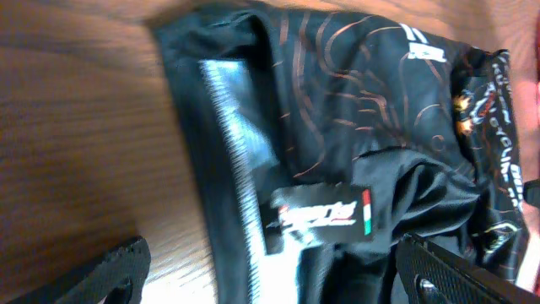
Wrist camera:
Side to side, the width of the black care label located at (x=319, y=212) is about 28 millimeters.
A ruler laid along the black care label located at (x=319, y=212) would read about 53 millimeters.
